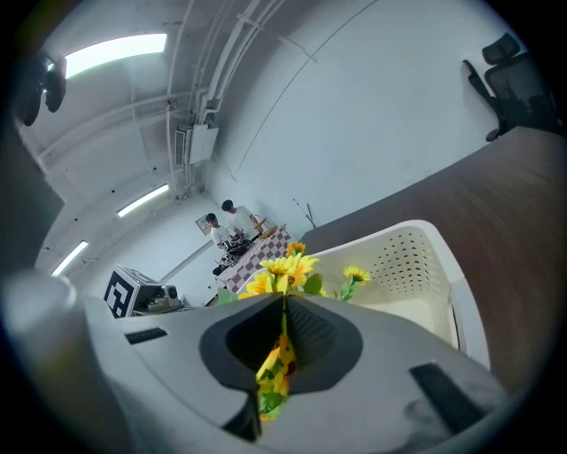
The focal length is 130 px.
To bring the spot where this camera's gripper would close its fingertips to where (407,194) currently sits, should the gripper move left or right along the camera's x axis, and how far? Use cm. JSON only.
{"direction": "right", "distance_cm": 42.7}

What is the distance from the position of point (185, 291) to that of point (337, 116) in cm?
464.1

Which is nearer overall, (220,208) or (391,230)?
(391,230)

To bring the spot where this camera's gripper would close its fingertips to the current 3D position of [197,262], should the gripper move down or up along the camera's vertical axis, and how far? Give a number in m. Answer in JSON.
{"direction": "down", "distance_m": 0.979}

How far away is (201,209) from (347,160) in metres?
4.001

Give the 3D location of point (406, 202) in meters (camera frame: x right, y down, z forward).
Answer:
(0.384, -0.070, 0.334)

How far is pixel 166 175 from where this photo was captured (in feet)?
7.664

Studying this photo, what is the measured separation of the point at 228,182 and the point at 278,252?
229.0 cm

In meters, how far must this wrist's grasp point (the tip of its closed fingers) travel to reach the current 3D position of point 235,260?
1.670

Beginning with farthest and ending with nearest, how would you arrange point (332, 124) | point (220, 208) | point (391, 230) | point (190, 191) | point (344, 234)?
point (220, 208) → point (190, 191) → point (332, 124) → point (344, 234) → point (391, 230)

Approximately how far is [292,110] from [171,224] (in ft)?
12.938

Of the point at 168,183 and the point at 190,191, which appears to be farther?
the point at 190,191

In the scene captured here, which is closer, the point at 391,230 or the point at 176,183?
the point at 391,230

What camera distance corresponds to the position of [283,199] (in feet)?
7.356

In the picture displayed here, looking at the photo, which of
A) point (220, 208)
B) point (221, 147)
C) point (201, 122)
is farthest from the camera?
point (220, 208)

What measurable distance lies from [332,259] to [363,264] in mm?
41

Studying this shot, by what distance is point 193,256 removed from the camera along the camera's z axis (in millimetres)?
3225

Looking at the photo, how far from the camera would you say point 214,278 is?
3.387 m

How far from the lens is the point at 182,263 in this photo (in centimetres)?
301.3

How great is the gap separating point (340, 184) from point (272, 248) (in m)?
1.134

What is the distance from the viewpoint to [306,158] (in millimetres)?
1605

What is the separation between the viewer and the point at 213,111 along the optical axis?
1.446m

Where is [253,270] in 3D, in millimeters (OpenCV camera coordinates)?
(-305, 451, 1250)

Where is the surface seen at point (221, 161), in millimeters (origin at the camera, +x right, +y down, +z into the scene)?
(-1407, -1388, 2620)

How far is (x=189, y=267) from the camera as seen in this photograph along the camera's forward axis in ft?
10.112

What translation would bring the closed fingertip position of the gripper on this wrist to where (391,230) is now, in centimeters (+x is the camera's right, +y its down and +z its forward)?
(11.4, -4.8, 0.7)

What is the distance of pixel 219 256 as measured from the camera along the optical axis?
3.645 meters
